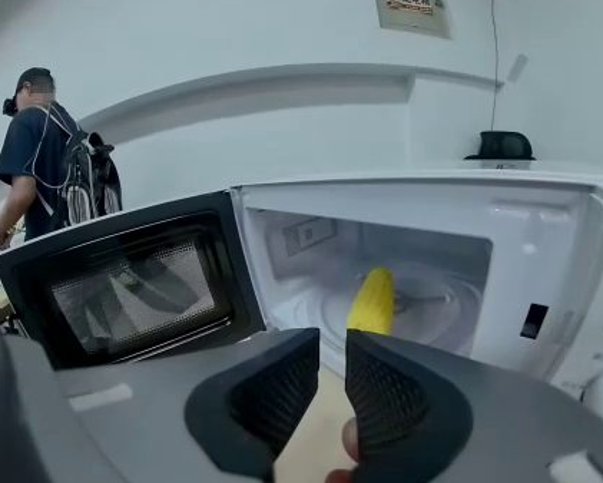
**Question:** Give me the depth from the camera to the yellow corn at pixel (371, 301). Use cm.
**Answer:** 25 cm or so.

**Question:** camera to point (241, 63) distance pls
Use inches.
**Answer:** It's roughly 31 in from the lens.

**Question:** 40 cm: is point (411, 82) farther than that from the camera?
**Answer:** Yes.

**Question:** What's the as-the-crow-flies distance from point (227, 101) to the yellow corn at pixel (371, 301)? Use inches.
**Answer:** ~45 in

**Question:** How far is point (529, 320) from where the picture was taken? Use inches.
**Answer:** Approximately 3 in.

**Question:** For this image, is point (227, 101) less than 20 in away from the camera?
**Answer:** No.

